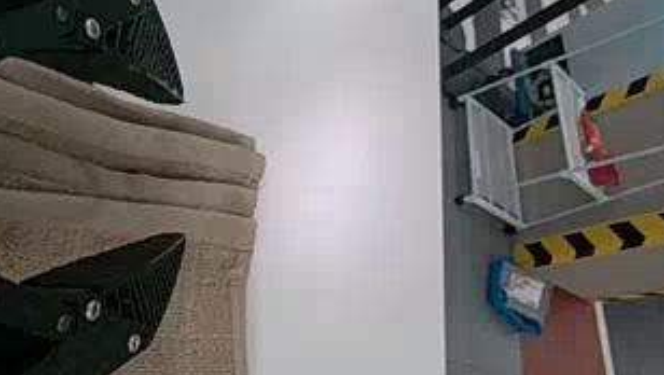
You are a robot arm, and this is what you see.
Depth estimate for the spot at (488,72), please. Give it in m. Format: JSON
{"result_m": 2.528}

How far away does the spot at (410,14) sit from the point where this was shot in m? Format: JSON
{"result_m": 0.559}

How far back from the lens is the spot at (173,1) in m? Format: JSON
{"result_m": 0.341}

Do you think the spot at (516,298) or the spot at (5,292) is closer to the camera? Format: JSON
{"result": "spot at (5,292)"}

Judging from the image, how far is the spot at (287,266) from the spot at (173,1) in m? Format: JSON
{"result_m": 0.211}

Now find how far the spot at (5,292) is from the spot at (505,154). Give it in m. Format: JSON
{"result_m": 2.336}

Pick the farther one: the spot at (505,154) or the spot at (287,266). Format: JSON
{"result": "spot at (505,154)"}

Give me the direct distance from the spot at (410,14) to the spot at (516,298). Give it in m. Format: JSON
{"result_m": 1.629}

